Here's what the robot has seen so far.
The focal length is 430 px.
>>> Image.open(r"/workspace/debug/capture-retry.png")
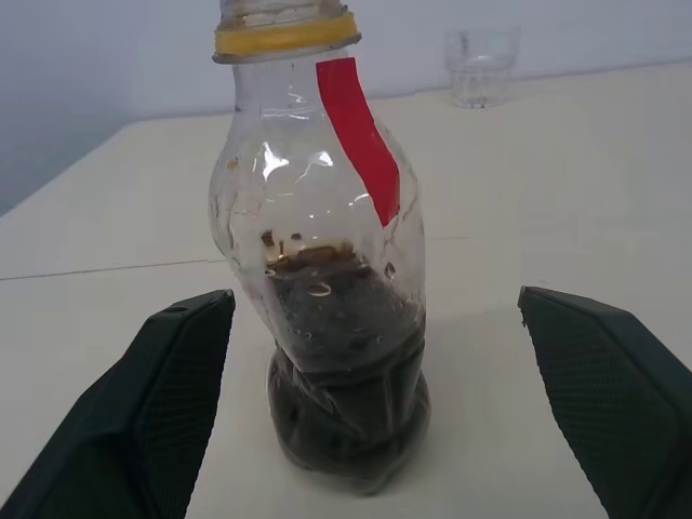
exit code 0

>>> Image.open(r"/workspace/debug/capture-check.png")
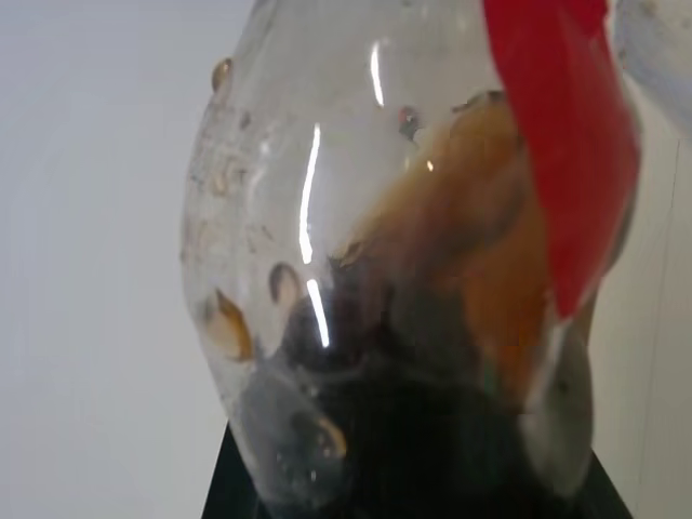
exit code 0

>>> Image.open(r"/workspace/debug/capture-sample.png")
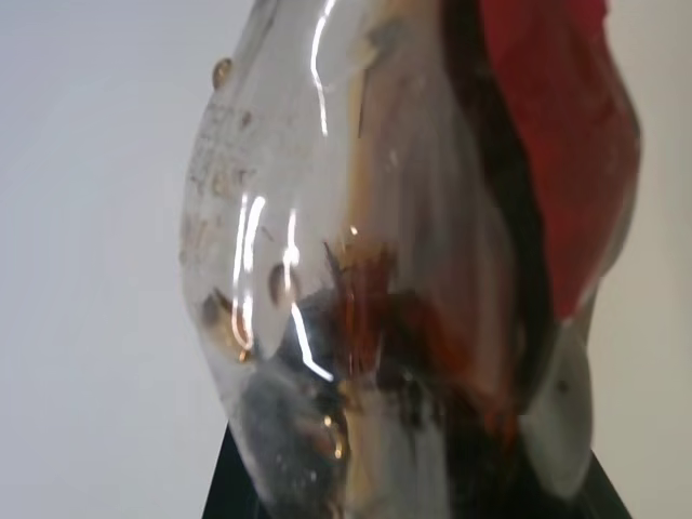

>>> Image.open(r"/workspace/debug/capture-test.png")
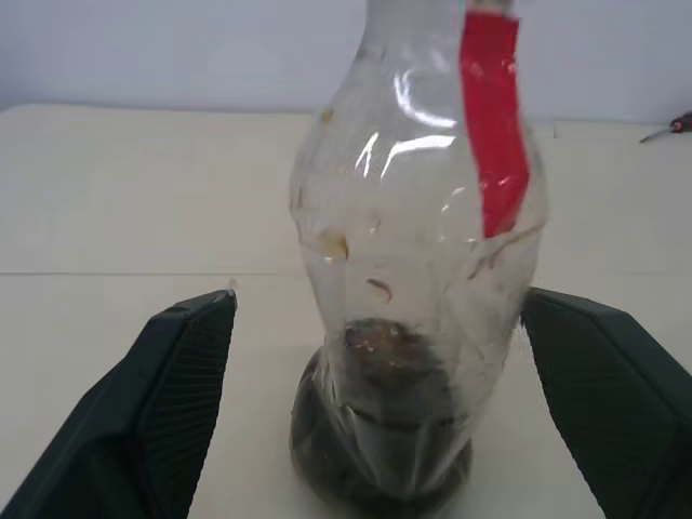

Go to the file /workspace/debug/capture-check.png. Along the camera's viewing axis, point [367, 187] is 187 mm out.
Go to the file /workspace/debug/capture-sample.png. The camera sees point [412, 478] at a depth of 58 mm.
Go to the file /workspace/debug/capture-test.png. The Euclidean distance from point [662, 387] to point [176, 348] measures 73 mm.
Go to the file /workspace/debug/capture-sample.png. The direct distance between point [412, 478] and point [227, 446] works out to 30 mm.
